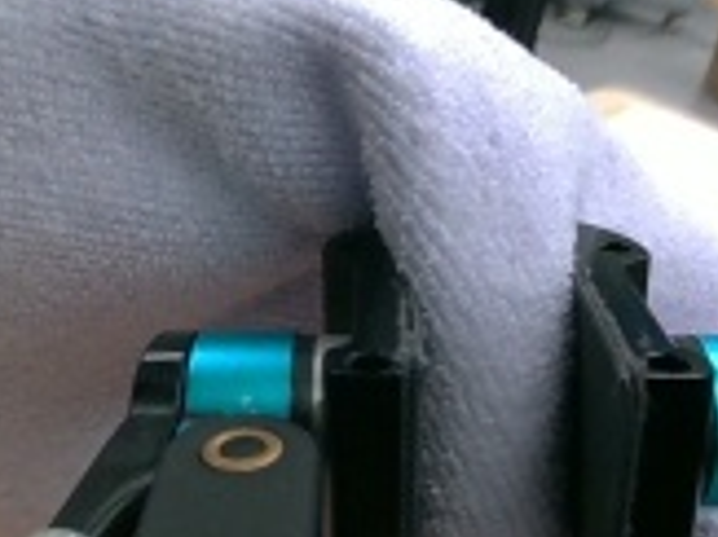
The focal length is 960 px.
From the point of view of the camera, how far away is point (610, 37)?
3.389 meters

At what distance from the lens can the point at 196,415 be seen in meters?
0.080

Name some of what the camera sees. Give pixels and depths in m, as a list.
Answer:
- towel (63,169): 0.093 m

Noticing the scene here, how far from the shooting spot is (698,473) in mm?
75

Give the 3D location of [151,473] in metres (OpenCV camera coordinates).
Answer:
(-0.016, 0.015, 0.073)

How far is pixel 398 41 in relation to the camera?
86mm

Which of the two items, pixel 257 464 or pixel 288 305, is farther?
pixel 288 305

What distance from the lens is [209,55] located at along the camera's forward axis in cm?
8.8

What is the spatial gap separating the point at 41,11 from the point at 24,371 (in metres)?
0.037

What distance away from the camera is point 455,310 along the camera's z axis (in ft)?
0.273

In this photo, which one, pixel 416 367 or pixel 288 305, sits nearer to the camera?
pixel 416 367

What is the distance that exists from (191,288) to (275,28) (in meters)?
0.028

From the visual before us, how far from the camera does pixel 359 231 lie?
9.2 centimetres

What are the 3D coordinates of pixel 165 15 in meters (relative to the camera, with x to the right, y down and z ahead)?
(-0.018, -0.023, 0.088)

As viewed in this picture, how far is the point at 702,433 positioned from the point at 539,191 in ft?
0.088

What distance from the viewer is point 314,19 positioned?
0.284 ft

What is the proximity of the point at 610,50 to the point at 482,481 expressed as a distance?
3359 millimetres

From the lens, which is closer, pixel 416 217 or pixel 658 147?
pixel 416 217
